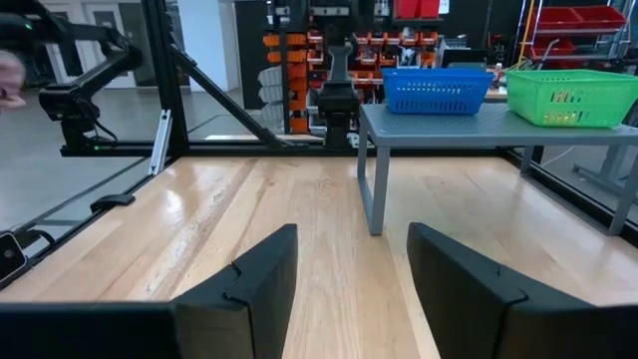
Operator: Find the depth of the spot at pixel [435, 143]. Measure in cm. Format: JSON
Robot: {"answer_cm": 36}
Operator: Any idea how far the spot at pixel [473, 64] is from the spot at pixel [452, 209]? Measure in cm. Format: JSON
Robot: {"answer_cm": 188}
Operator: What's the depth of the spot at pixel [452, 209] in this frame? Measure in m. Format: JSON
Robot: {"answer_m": 0.49}
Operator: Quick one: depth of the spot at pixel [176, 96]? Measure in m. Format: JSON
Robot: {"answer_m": 0.69}
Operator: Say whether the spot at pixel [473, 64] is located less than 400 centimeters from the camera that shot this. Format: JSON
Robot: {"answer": true}
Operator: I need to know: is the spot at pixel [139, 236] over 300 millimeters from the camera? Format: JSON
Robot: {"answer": true}
